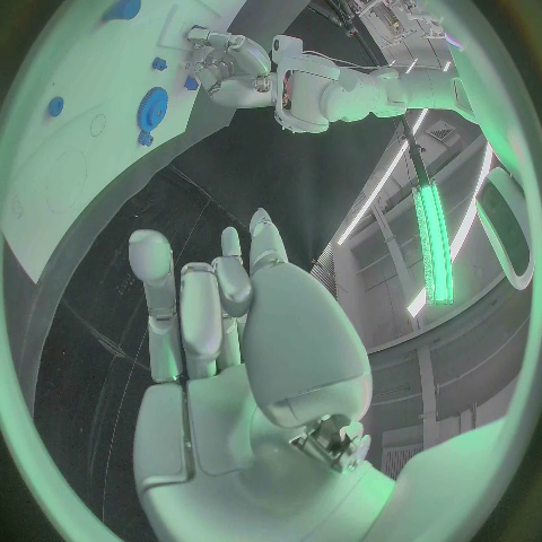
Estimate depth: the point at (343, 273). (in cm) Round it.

228 centimetres

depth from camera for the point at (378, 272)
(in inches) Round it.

98 inches

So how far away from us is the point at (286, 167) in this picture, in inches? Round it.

39 inches

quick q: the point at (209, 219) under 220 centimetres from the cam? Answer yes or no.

Yes

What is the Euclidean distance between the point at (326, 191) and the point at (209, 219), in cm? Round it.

93 centimetres

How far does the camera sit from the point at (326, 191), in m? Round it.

1.13 metres

